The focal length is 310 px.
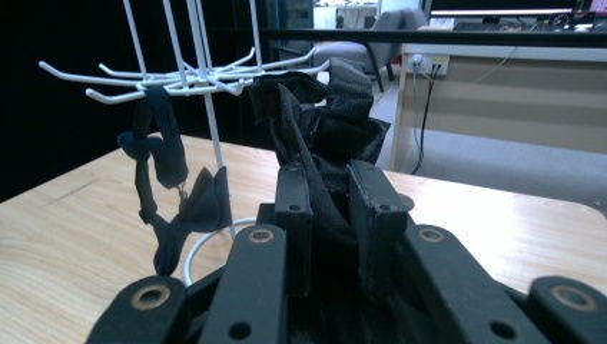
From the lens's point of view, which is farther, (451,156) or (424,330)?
(451,156)

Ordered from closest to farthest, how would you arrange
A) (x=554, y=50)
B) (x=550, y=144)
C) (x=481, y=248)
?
(x=481, y=248) → (x=554, y=50) → (x=550, y=144)

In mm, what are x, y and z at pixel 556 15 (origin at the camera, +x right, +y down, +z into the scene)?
(1187, -734, 1449)

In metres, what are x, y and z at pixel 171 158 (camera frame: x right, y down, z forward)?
(-0.089, -0.009, 0.211)

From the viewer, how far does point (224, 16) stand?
1.330 meters

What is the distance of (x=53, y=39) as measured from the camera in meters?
1.048

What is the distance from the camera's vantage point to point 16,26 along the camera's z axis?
95.6 cm

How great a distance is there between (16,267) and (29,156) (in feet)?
3.042

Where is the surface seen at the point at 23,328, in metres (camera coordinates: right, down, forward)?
(-0.257, 0.145, 0.286)

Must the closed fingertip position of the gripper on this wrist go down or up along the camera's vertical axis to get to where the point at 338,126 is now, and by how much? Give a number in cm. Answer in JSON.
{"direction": "up", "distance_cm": 2.4}

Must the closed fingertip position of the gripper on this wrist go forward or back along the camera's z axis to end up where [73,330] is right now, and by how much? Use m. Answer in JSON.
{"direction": "forward", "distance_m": 0.170}

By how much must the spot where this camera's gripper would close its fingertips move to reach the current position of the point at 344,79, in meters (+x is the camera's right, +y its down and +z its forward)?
(0.008, -0.044, 0.014)

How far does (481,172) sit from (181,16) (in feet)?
5.628

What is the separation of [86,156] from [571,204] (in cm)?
147.5

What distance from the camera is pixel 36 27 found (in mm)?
1002

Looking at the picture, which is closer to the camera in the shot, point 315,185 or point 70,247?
point 315,185

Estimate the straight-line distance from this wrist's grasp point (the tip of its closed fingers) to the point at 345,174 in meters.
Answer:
0.009

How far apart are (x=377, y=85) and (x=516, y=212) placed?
3200 mm

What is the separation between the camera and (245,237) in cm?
7.0

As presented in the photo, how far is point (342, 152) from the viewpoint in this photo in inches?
5.05

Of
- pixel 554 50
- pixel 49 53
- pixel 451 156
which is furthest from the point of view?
pixel 451 156

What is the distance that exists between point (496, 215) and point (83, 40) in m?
1.396

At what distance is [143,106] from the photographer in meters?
0.203

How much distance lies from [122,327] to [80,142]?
141.6 centimetres

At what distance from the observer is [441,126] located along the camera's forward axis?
1432mm

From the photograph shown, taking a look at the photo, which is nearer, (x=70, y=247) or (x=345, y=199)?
(x=345, y=199)

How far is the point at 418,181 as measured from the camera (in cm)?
48.6
